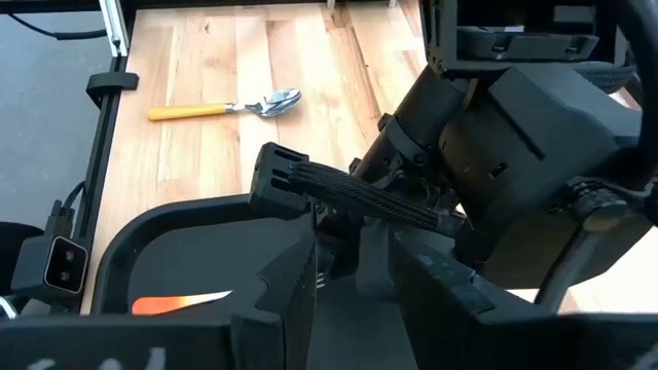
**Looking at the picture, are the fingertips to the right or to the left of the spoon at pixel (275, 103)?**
Right

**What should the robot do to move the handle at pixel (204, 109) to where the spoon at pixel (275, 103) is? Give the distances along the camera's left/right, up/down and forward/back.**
Right by 89 mm, up by 9 mm, forward by 7 mm

